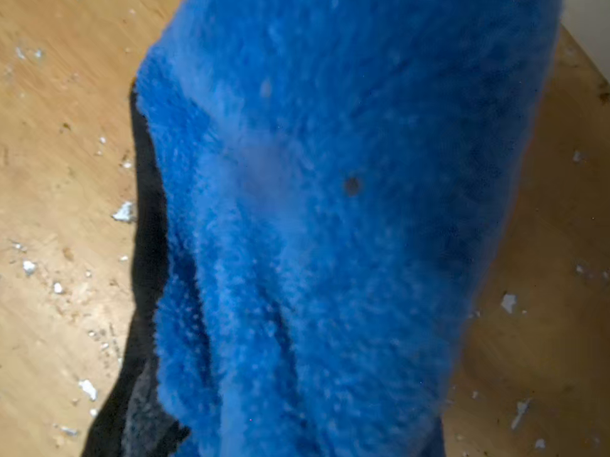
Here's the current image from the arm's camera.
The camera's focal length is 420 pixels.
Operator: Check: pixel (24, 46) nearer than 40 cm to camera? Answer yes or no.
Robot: yes
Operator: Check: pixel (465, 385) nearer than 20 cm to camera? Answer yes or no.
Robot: yes
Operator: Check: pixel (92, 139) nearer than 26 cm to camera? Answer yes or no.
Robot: yes
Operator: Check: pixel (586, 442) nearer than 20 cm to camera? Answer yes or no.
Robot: yes
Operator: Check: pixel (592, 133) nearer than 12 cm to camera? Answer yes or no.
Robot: no
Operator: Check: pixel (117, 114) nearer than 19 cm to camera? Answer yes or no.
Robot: yes
